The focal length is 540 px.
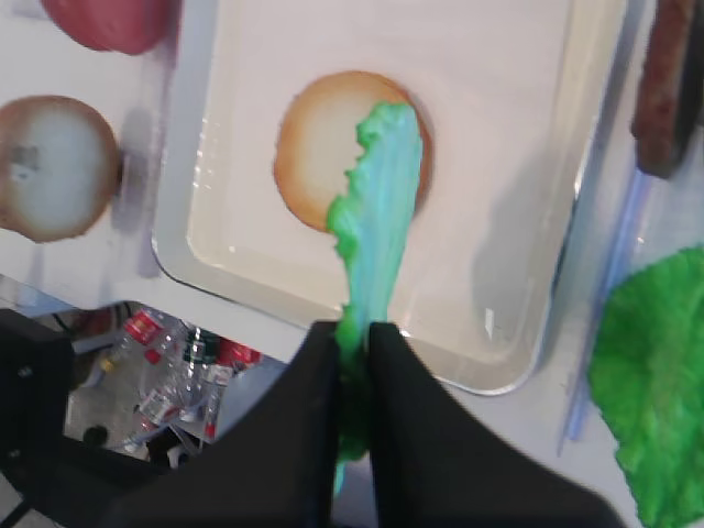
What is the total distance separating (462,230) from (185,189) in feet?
0.634

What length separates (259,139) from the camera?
356 millimetres

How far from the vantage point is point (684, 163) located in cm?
26.6

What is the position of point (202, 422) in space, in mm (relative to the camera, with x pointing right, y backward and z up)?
(-333, -1180, -384)

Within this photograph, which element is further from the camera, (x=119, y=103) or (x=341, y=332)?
(x=119, y=103)

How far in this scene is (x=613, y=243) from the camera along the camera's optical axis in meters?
0.282

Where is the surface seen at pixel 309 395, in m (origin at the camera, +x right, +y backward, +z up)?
(-0.007, -0.086, -0.024)

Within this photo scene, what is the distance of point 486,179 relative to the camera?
30.2cm

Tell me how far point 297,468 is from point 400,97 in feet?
0.870

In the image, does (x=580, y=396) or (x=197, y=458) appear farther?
(x=580, y=396)

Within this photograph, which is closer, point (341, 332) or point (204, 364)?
point (341, 332)

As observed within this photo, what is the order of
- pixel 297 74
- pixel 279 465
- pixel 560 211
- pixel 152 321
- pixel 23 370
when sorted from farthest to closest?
pixel 152 321
pixel 23 370
pixel 297 74
pixel 560 211
pixel 279 465

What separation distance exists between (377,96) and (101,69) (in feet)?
0.743

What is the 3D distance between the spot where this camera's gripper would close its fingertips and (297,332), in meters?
0.243

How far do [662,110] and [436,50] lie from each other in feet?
0.474

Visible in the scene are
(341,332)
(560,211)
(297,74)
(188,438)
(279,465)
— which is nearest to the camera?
(279,465)

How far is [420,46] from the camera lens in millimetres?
309

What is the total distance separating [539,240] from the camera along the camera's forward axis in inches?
11.54

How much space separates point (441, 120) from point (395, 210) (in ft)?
0.628

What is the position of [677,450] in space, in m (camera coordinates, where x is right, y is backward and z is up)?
(0.120, -0.202, -0.076)

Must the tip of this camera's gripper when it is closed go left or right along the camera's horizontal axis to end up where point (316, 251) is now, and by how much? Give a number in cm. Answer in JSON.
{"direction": "left", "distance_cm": 2.5}

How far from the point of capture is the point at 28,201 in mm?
332

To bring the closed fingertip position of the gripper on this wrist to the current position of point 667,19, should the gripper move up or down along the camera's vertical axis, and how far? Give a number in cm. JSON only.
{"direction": "up", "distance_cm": 10.4}

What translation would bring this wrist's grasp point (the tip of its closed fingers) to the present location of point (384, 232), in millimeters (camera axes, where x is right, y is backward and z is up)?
(7, -3, 29)

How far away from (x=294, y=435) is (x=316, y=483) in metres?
0.010

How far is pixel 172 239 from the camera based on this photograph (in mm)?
374

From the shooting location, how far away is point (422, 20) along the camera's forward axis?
1.007 feet
